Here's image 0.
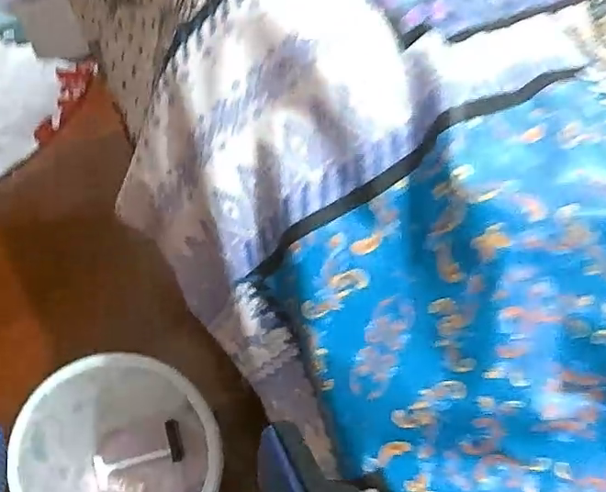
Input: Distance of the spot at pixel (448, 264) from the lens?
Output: 229 mm
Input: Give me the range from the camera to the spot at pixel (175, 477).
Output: 559 mm
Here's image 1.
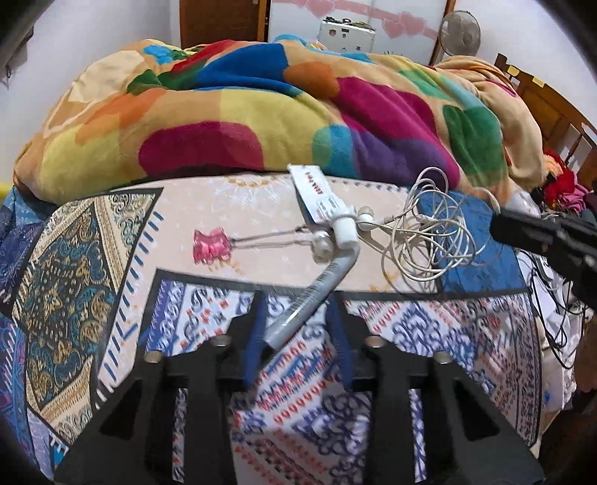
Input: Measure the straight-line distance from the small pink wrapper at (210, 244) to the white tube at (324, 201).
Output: 82 mm
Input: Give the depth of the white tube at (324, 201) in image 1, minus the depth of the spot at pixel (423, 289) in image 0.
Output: -81 mm
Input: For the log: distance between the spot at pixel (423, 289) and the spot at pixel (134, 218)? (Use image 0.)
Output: 192 mm
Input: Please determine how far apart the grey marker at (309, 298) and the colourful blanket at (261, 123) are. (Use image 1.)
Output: 177 mm
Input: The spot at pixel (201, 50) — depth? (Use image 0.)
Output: 257 mm
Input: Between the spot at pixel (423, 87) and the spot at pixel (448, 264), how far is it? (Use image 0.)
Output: 76 mm
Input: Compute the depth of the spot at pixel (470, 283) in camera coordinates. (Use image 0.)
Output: 222 mm
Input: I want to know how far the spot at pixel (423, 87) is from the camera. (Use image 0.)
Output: 241 mm
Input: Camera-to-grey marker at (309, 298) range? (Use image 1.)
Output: 122 mm
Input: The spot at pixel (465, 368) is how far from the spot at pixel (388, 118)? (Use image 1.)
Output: 250 mm
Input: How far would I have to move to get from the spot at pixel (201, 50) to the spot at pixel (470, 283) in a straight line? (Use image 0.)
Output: 159 mm
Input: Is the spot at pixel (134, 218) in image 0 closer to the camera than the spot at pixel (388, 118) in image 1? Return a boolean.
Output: false
